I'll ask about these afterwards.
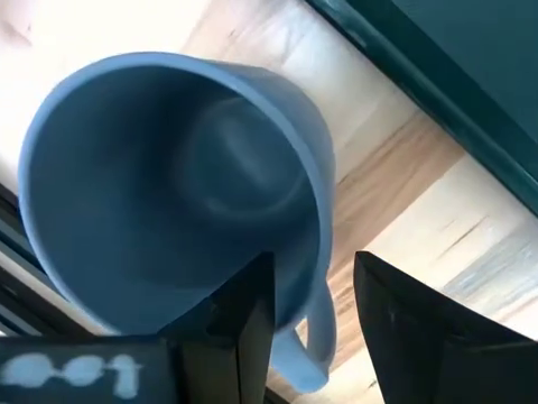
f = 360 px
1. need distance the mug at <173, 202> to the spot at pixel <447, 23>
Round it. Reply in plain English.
I'd say 14 cm.
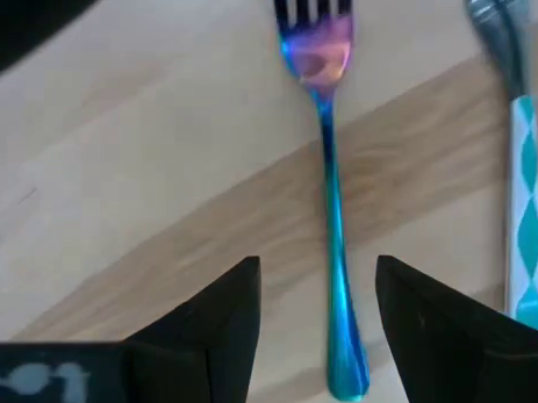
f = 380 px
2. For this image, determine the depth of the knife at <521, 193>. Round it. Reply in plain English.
Looks like 14 cm.
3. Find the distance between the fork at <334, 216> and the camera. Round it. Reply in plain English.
The depth is 14 cm.
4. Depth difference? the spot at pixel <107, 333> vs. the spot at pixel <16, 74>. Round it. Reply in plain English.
Roughly 4 cm farther from the camera.
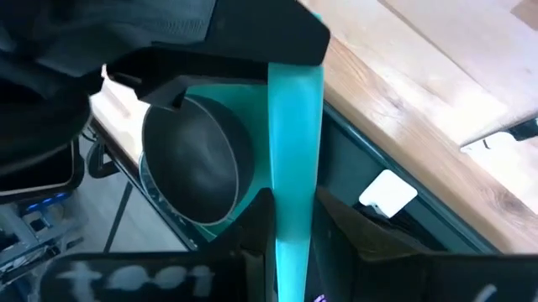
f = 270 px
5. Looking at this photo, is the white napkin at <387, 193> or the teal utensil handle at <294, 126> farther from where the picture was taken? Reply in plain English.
The white napkin sits farther back.
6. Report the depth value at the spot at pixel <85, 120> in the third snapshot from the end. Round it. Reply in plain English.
Estimated at 11 cm.
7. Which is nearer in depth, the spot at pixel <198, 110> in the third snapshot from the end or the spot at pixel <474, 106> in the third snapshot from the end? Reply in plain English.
The spot at pixel <474, 106> in the third snapshot from the end, by the look of it.
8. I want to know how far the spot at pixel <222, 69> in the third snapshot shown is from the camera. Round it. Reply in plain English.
12 cm, roughly.
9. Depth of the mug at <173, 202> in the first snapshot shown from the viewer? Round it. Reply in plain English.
Somewhere near 17 cm.
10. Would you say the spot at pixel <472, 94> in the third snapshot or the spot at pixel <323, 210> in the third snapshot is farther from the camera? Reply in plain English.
That would be the spot at pixel <472, 94> in the third snapshot.
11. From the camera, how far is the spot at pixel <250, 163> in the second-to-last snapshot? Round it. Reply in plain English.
Its depth is about 14 cm.
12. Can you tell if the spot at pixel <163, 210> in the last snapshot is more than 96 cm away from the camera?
no
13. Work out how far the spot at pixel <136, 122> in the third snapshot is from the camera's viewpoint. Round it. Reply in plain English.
Depth: 49 cm.
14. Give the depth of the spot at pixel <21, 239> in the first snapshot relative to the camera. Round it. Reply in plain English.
Roughly 23 cm.
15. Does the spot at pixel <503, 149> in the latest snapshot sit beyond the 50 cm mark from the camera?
no
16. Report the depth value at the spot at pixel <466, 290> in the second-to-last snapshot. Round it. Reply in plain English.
The depth is 16 cm.
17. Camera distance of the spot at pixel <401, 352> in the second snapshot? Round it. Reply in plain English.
Around 9 cm.
